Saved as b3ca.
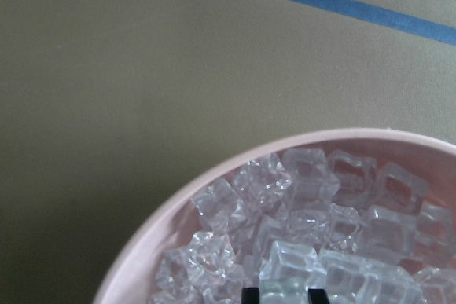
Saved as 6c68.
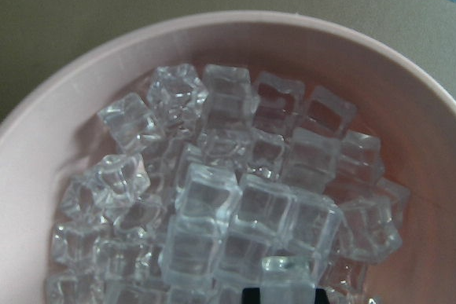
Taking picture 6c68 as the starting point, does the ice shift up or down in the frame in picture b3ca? down
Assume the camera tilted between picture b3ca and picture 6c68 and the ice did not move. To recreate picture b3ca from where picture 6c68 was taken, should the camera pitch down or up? up
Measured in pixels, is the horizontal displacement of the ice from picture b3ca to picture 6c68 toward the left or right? left
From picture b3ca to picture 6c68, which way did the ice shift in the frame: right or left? left
